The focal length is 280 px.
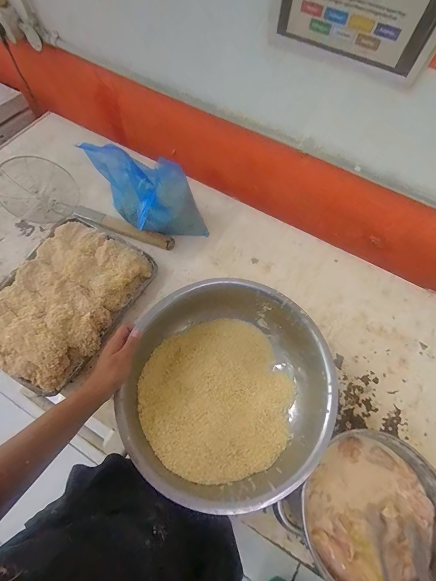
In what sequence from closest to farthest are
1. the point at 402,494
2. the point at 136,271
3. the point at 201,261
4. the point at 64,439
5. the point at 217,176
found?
1. the point at 64,439
2. the point at 402,494
3. the point at 136,271
4. the point at 201,261
5. the point at 217,176

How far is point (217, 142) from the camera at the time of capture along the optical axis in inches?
45.79

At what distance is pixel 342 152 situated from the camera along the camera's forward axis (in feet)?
2.28

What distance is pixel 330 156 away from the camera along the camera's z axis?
28.16 inches

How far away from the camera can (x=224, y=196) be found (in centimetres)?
82.5

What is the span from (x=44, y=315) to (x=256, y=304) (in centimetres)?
44.3

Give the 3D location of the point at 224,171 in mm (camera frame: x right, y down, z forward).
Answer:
(27, -483, 1158)

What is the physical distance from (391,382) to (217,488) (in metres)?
0.44

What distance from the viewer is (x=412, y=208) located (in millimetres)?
791

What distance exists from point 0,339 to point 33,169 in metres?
0.52

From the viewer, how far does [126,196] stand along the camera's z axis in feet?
2.26

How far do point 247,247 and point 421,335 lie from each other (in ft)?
1.58

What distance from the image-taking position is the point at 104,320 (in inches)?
24.19

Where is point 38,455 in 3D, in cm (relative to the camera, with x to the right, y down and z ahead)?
(-25.3, 23.2, 40.1)

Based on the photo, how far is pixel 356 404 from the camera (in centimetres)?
62.0

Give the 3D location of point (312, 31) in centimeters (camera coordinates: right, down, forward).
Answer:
(18.1, -49.9, 54.8)

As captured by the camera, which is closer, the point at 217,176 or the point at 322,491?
the point at 322,491

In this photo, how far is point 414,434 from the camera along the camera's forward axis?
59.9 centimetres

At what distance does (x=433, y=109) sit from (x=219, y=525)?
0.94 meters

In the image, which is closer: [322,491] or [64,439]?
[64,439]

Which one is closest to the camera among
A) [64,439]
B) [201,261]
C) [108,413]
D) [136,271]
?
[64,439]

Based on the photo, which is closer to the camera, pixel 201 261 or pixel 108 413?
pixel 108 413

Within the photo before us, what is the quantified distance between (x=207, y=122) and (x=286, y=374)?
1.02 meters
